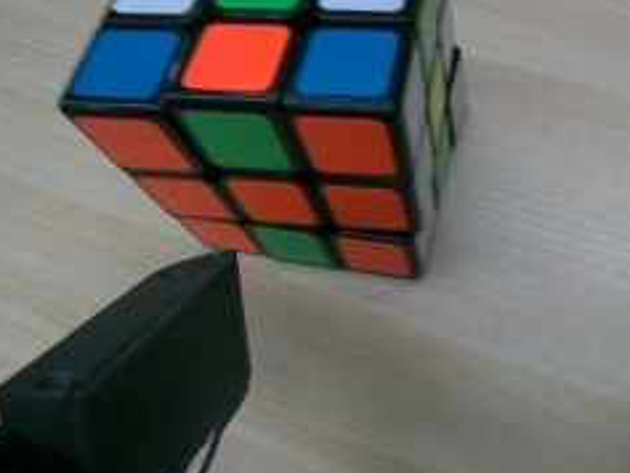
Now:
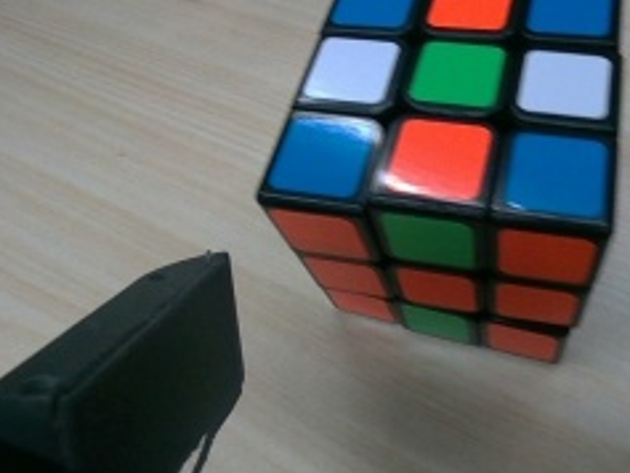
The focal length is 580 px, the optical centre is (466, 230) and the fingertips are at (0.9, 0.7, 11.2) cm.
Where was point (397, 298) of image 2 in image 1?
[245, 220]
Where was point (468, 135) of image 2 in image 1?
[267, 35]
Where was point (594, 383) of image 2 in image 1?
[453, 295]
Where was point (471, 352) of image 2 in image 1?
[336, 275]
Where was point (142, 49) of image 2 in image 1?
[12, 15]
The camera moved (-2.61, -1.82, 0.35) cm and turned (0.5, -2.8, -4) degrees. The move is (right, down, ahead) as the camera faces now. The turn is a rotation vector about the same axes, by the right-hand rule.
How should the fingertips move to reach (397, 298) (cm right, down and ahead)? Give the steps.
Same point in image 1: (245, 220)
Lens distortion: small
Corrected for the turn = (245, 220) rotated by (-0.5, 2.8, 4) degrees = (278, 211)
Parallax in x = 278 − 397 = -119 px
Pixels from centre = 278 − 466 = -188 px
Depth = (focal length × move right − pixels from centre × move ahead) / parallax = (580 × (-2.61) − (-188) × 0.35) / (-119) = (-1513.8 − (-65.8)) / (-119) = -1448 / (-119) = 12.2 cm
Right of the camera = (x − centre x) × depth / focal length = (397 − 466) × 12.2 / 580 = -1.5 cm
Down from the camera = (y − centre y) × depth / focal length = (298 − 230) × 12.2 / 580 = 1.4 cm
Offset = (right, down, depth) − fingertips = (-1.5, 1.4, 12.2) − (0.9, 0.7, 11.2) = (-2.4, 0.7, 1.0) cm
Between the fingers? maybe
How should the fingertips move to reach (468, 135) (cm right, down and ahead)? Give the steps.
Same point in image 1: (267, 35)
Lens distortion: small
Corrected for the turn = (267, 35) rotated by (-0.5, 2.8, 4) degrees = (312, 31)
Parallax in x = 312 − 468 = -156 px
Pixels from centre = 312 − 466 = -154 px
Depth = (focal length × move right − pixels from centre × move ahead) / parallax = (580 × (-2.61) − (-154) × 0.35) / (-156) = (-1513.8 − (-53.9)) / (-156) = -1459.9 / (-156) = 9.4 cm
Right of the camera = (x − centre x) × depth / focal length = (468 − 466) × 9.4 / 580 = 0.0 cm
Down from the camera = (y − centre y) × depth / focal length = (135 − 230) × 9.4 / 580 = -1.5 cm
Offset = (right, down, depth) − fingertips = (0.0, -1.5, 9.4) − (0.9, 0.7, 11.2) = (-0.9, -2.2, -1.8) cm
Between the fingers? no
